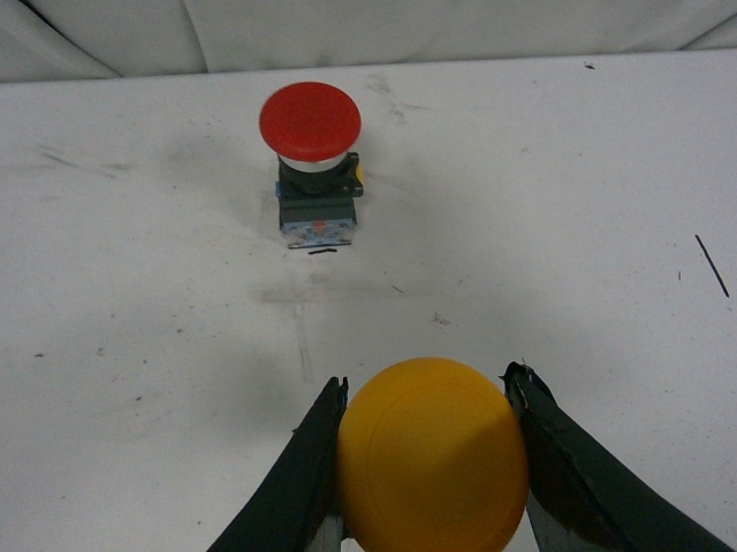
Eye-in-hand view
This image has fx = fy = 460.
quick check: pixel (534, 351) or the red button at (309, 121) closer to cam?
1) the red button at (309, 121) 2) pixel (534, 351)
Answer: 1
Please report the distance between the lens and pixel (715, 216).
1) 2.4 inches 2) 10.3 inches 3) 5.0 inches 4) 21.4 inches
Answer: 2
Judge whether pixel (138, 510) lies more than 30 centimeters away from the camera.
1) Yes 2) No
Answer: 2
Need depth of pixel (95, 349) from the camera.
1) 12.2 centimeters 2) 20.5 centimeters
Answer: 2
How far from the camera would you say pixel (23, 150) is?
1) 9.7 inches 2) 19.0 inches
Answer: 1
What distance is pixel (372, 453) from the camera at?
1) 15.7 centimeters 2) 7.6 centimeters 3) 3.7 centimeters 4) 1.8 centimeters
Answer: 2
